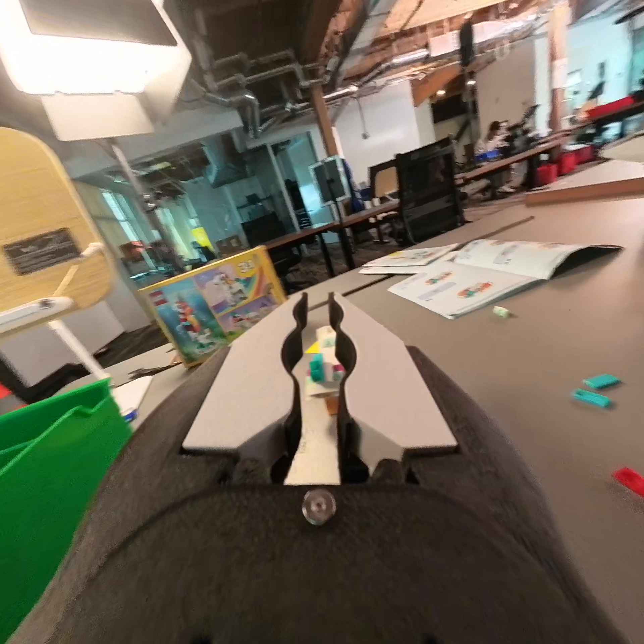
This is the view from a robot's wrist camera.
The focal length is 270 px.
Query: Please tell me the depth of the surface at (267, 607) as seen from the camera.
Result: Somewhere near 0.04 m.
Query: I need to know which is nearer the camera, the surface at (520, 193) or the surface at (200, 51).
Result: The surface at (200, 51), I think.
Query: Distance between the surface at (492, 324) and the surface at (556, 69) please
Result: Around 7.66 m, point to point.
